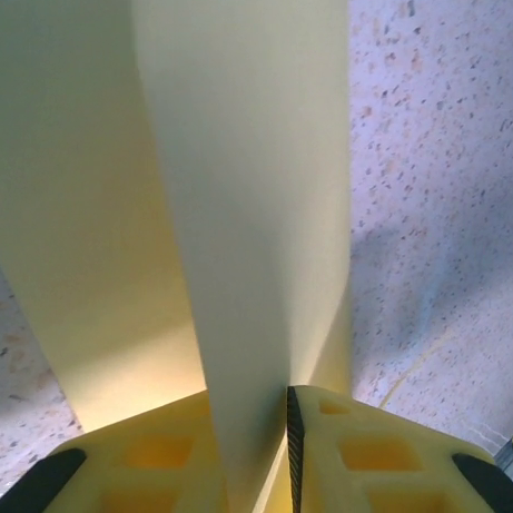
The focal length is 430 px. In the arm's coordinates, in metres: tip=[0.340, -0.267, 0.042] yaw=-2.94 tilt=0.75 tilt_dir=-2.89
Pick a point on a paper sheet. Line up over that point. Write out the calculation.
Paper sheet: at (26, 84)
Spot straight below the gripper: (194, 343)
Error right in the picture ≈ -0.026 m
Error up in the picture ≈ 0.066 m
Picture right, in the arm's axes = (cos(yaw), sin(yaw)) = (cos(-2.94), sin(-2.94)) = (-0.980, -0.200)
Picture up, in the arm's axes = (-sin(yaw), cos(yaw)) = (0.200, -0.980)
Move = error right × picture right + error up × picture up = -0.026 × (-0.980, -0.200) + 0.066 × (0.200, -0.980) = (0.039, -0.059) m
Target = tip + move = (0.340, -0.267) + (0.039, -0.059) = (0.379, -0.326) m
Length of the move = √(0.039² + (-0.059)²) = 0.071 m
Lined up to begin with (within 0.02 m)? 0.071 ≥ 0.02, so no
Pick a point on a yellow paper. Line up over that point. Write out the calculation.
Yellow paper: at (242, 57)
Spot straight below the gripper: (194, 343)
Error right in the picture ≈ 0.018 m
Error up in the picture ≈ 0.068 m
Picture right, in the arm's axes = (cos(yaw), sin(yaw)) = (cos(-2.94), sin(-2.94)) = (-0.980, -0.200)
Picture up, in the arm's axes = (-sin(yaw), cos(yaw)) = (0.200, -0.980)
Move = error right × picture right + error up × picture up = 0.018 × (-0.980, -0.200) + 0.068 × (0.200, -0.980) = (-0.004, -0.070) m
Target = tip + move = (0.340, -0.267) + (-0.004, -0.070) = (0.336, -0.337) m
Length of the move = √((-0.004)² + (-0.070)²) = 0.070 m
Lined up to begin with (within 0.02 m)? 0.070 ≥ 0.02, so no
